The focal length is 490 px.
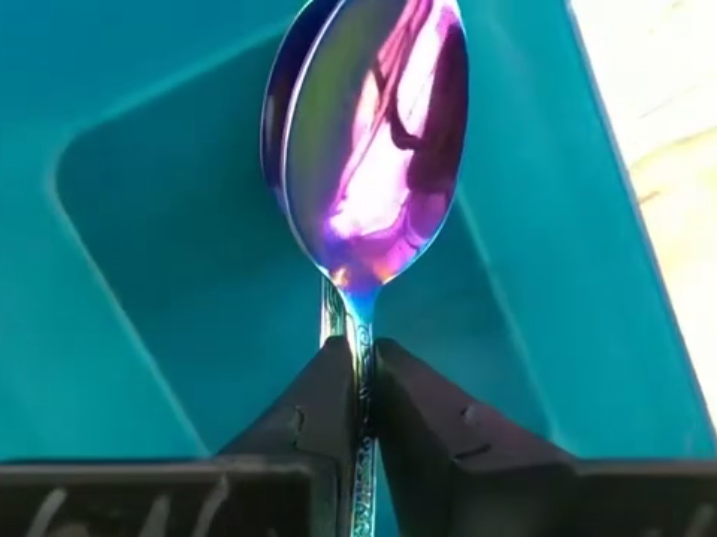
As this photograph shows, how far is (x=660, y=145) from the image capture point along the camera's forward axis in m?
0.159

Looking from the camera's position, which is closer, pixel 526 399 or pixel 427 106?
pixel 427 106

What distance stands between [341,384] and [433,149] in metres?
0.050

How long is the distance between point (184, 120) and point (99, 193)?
0.105ft

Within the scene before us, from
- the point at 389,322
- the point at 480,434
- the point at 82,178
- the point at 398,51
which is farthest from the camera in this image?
the point at 389,322

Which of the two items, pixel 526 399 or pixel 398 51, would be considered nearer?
pixel 398 51

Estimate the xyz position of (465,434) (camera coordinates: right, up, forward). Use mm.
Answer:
(14, -22, 65)

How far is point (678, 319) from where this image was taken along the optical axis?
0.172 metres

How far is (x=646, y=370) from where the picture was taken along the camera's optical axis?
0.362 feet

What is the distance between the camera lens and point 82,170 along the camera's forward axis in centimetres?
12.9

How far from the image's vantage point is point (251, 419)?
152 millimetres

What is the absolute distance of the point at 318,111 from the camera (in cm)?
9.2

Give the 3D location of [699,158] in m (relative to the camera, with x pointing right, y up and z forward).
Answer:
(0.108, 0.035, 0.162)

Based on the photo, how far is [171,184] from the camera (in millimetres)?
135

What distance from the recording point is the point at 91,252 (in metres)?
0.134

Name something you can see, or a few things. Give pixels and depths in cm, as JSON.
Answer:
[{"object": "blue bin", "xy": [135, 224], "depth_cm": 13.5}, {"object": "iridescent purple spoon", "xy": [369, 142], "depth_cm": 9.5}]

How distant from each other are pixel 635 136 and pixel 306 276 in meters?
0.111

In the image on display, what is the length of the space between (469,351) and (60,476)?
138mm
